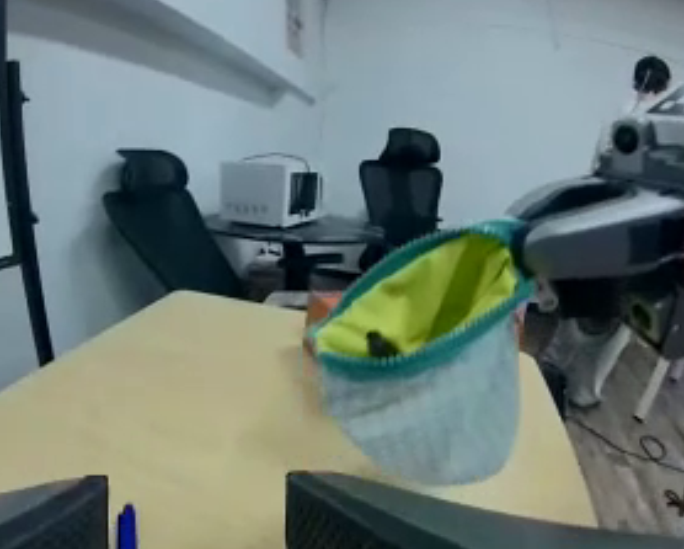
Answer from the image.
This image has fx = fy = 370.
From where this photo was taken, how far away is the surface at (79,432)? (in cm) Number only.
27.1
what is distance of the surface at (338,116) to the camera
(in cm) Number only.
297.9
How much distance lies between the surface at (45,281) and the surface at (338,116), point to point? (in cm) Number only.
266.8
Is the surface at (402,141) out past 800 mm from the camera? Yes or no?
Yes.
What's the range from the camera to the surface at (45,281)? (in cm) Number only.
76.6
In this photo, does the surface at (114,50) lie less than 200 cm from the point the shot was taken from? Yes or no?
Yes.
